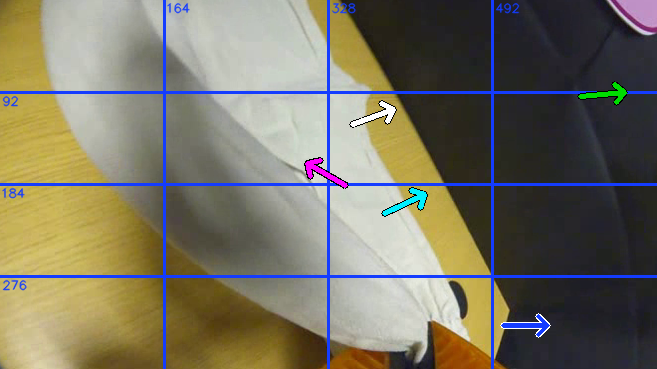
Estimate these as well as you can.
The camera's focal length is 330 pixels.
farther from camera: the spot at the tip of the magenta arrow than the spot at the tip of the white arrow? no
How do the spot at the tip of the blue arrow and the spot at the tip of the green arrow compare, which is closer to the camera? spot at the tip of the green arrow
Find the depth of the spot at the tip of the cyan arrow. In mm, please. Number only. 408
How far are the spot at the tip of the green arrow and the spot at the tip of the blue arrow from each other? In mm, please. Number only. 425
